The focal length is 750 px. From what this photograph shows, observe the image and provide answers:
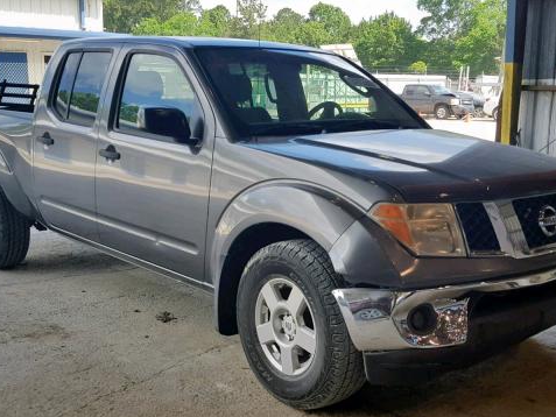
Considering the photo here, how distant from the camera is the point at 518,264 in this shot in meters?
3.24

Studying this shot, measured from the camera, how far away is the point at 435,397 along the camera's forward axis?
148 inches

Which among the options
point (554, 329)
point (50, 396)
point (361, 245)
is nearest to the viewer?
point (361, 245)

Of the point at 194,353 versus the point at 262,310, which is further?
the point at 194,353

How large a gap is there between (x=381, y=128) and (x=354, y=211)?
1418 mm

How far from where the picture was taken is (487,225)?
325 centimetres

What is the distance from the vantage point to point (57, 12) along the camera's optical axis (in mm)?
23823

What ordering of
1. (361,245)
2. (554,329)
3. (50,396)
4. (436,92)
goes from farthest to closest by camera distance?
(436,92), (554,329), (50,396), (361,245)

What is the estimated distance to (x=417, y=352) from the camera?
3111 mm

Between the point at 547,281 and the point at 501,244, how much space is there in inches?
11.9

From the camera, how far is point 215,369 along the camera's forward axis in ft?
13.5

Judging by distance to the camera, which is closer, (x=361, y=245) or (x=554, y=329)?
(x=361, y=245)

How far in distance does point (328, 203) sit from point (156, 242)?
1421 mm

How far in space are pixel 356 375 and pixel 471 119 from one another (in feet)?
103

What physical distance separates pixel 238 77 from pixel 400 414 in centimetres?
206

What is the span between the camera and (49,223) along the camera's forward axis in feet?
18.0

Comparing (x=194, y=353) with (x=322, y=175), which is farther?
(x=194, y=353)

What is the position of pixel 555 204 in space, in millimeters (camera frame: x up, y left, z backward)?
(19, -1303, -3537)

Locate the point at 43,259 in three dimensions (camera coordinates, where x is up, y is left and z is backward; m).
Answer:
(-0.45, 2.06, -6.57)

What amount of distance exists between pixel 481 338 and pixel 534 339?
1.62m

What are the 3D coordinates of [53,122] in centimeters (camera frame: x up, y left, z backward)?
(60, 158, -523)

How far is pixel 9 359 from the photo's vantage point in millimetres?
4228

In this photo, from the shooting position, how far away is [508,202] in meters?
3.31
